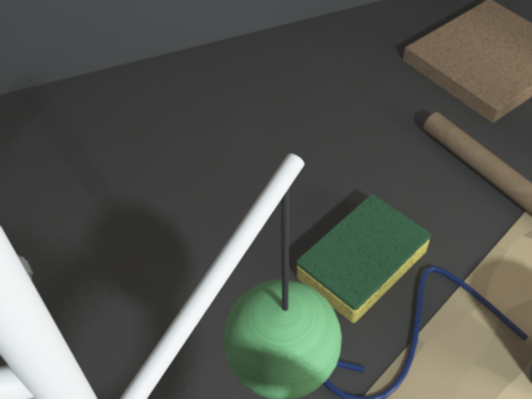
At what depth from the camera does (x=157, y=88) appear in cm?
81.9

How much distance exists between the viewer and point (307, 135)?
76.5 cm

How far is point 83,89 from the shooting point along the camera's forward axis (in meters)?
0.821

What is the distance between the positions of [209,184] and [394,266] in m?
0.222

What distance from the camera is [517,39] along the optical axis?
0.828 meters

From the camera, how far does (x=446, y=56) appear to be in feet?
2.660

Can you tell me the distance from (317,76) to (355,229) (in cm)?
25.8

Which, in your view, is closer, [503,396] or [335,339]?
[335,339]

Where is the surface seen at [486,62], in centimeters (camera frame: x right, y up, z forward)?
(26.5, 16.4, 80.3)

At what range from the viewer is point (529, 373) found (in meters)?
0.576

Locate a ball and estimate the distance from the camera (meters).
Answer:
[282,340], 0.348 meters

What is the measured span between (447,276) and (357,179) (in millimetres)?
148

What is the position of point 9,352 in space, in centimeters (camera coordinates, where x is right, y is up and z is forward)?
(-6.0, -3.6, 15.7)

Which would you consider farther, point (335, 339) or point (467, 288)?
point (467, 288)

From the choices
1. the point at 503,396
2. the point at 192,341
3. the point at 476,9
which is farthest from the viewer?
the point at 476,9

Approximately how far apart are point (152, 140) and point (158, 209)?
0.101 metres

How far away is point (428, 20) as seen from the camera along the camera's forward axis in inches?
35.11

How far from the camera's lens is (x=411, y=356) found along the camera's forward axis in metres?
0.585
